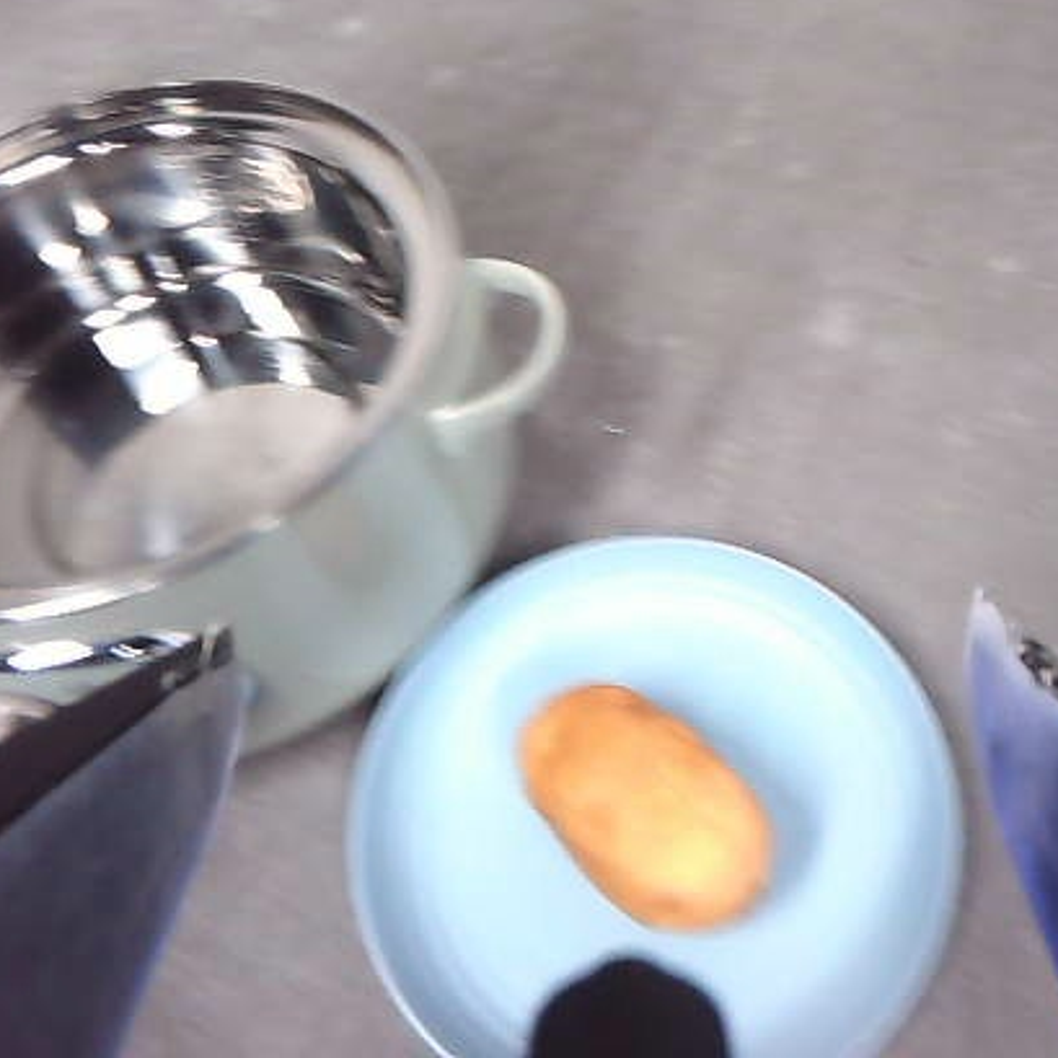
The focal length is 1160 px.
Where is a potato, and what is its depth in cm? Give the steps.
Location: (650, 810)
Edge pixels: (545, 706), (746, 908)
Apparent size = √((746 - 545)² + (908 - 706)²) = 285 px
True size ≈ 8.7 cm
Depth = focal length × true size / apparent size = 1160 × 8.7 / 285 = 35.4 cm
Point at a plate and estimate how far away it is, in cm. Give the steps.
Location: (477, 909)
Edge pixels: (353, 798), (958, 798)
Apparent size = 958 - 353 = 605 px
True size ≈ 20.2 cm
Depth = focal length × true size / apparent size = 1160 × 20.2 / 605 = 38.7 cm
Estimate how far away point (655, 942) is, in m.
0.382
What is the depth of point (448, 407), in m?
0.374
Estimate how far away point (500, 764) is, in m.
0.421
